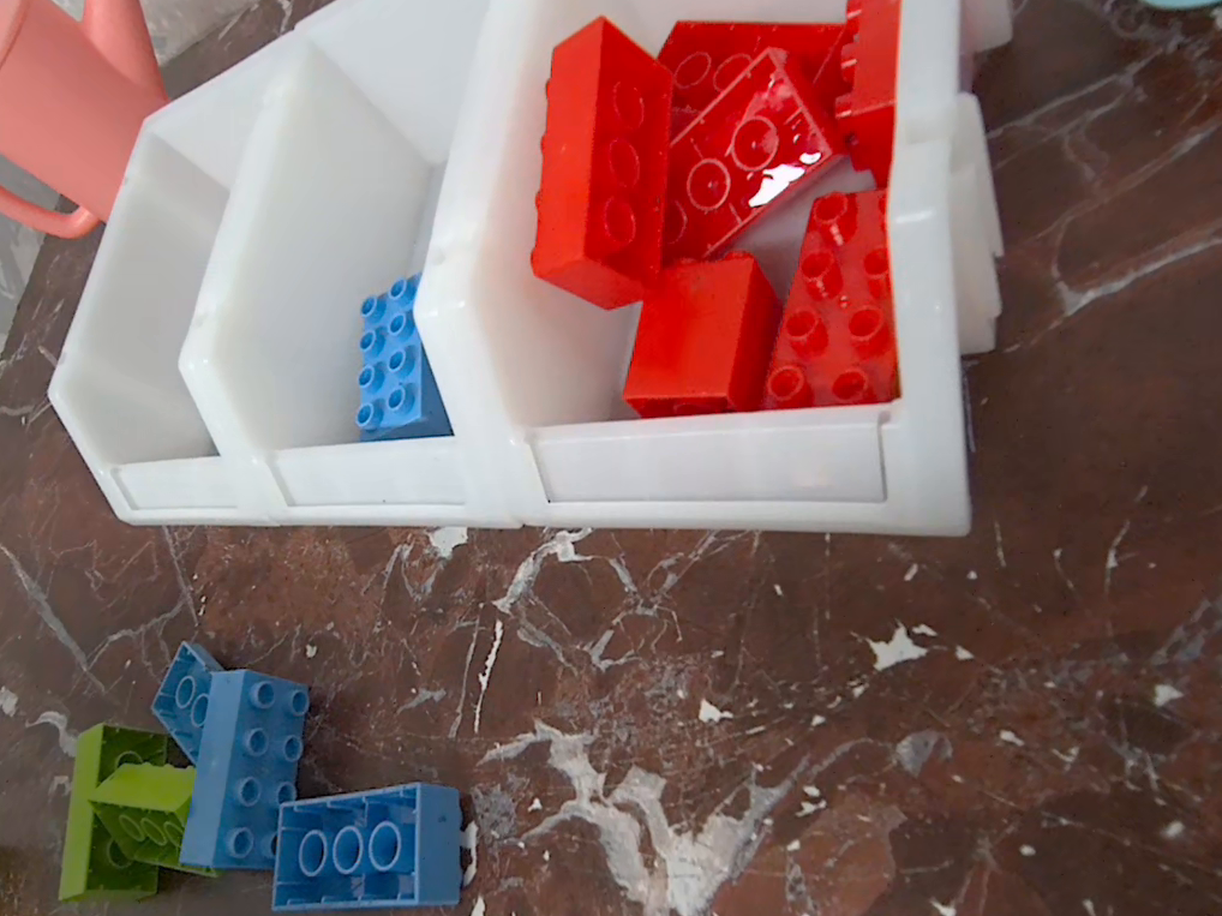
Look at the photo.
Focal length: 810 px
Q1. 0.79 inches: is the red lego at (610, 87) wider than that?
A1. Yep.

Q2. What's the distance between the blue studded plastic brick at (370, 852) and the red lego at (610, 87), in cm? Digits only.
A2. 21.8

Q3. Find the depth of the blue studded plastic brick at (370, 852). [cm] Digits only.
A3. 25.0

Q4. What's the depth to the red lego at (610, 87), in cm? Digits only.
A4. 21.8

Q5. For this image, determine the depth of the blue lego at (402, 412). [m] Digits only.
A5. 0.299

